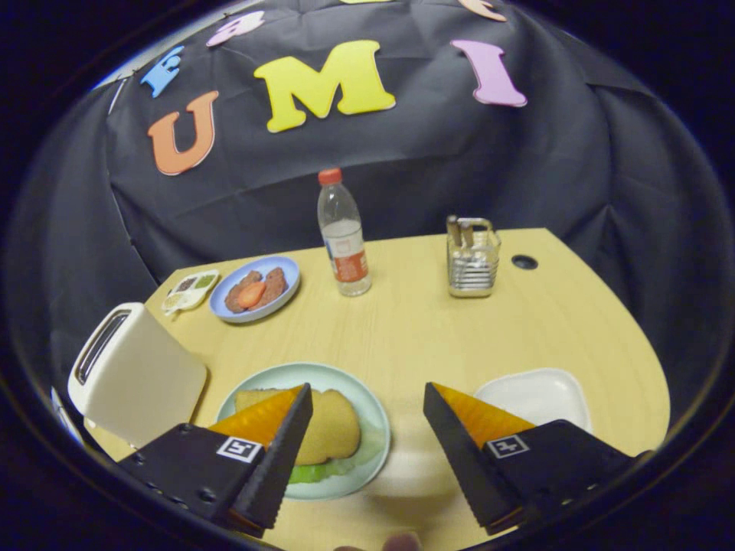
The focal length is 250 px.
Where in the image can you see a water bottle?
(342, 234)

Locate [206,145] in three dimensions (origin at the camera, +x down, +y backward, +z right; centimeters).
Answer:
(-48.1, -54.4, -51.6)

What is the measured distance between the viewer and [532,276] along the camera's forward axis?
1.263 ft

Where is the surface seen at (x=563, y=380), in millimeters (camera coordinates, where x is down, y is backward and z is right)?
(142, -193, 231)

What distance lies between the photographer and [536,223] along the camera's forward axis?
649 millimetres

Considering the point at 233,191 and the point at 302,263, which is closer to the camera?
the point at 302,263

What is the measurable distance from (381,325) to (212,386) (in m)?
0.296

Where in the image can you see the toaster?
(133, 370)

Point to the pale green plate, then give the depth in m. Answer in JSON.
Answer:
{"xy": [302, 375], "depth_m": 0.280}

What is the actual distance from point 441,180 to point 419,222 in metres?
0.157

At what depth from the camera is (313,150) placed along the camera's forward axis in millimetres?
592

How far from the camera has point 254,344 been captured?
1.194ft

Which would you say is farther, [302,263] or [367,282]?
[302,263]

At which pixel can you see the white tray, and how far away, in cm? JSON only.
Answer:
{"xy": [539, 393], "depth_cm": 19.6}

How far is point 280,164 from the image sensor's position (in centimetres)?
61.6

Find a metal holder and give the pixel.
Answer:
(472, 256)

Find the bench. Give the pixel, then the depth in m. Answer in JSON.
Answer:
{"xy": [409, 330], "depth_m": 0.343}

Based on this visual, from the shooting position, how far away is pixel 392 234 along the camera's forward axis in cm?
73.3

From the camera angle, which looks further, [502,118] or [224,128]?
[224,128]

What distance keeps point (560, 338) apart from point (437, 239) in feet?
1.255

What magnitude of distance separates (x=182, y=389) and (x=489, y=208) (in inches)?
33.90

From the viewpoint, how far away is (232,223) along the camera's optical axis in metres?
0.714

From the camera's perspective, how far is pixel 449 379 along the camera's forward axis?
0.258m
